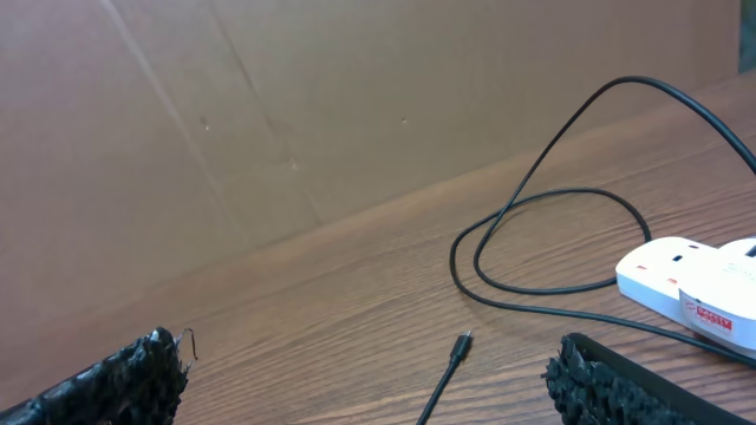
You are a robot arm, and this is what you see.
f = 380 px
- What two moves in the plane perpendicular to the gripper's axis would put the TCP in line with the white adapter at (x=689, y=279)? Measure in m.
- right 0.205 metres, then down 0.072 metres
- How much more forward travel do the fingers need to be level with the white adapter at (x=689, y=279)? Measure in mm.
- 137 millimetres
